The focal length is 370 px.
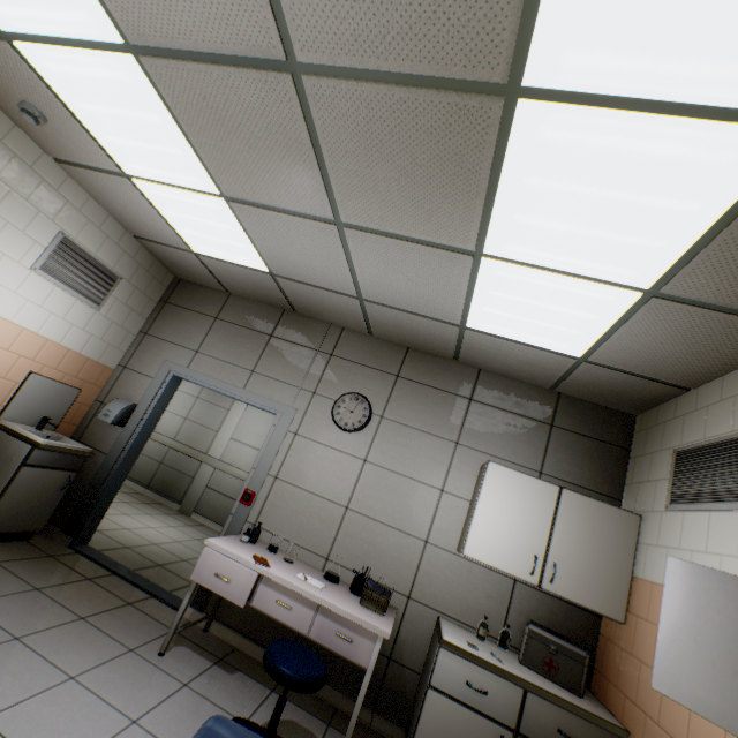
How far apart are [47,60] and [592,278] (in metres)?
3.58

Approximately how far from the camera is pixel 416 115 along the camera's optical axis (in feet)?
5.58

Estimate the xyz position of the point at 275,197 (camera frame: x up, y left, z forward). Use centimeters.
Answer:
(123, 67, 265)

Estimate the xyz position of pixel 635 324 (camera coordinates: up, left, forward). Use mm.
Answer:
(291, -1752, 2422)

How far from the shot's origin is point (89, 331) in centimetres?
416

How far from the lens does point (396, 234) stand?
2533 millimetres

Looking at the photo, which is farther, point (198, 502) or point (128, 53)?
point (198, 502)

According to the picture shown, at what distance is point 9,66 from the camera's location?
8.02 feet

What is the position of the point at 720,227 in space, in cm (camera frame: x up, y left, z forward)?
(63, -158, 166)

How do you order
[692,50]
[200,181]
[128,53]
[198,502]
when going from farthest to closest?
[198,502] > [200,181] > [128,53] > [692,50]

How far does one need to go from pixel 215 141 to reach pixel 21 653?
342 centimetres

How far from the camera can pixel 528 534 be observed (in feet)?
9.72

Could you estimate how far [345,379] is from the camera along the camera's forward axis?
4.14 m

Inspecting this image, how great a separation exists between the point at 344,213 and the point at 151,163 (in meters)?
1.62

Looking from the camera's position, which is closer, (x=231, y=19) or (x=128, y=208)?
(x=231, y=19)

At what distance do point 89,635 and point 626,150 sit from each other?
4.36 meters

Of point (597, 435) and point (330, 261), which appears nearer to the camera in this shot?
point (330, 261)

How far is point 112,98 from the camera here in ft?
7.73

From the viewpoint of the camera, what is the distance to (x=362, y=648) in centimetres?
264

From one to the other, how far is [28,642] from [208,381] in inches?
101

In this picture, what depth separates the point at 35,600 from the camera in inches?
111

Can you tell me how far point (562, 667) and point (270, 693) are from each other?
2.21 m

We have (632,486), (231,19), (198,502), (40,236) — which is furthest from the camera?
(198,502)
